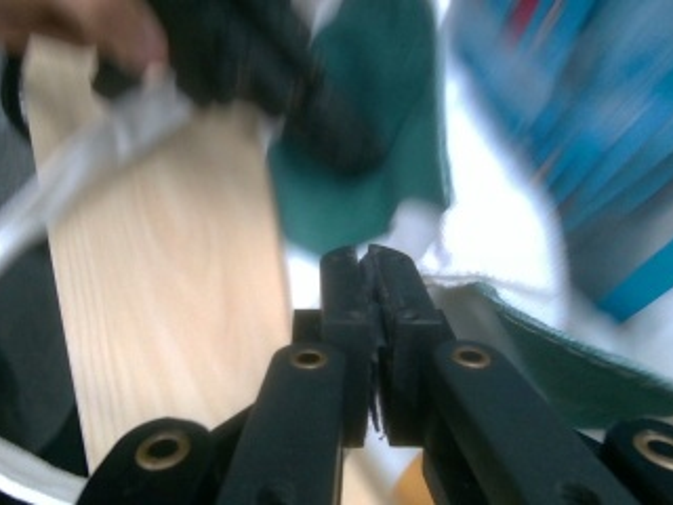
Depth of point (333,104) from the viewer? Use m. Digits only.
0.186
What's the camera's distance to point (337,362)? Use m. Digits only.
0.071
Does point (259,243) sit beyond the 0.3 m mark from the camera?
no
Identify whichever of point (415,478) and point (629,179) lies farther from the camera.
point (629,179)
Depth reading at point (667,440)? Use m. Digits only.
0.059
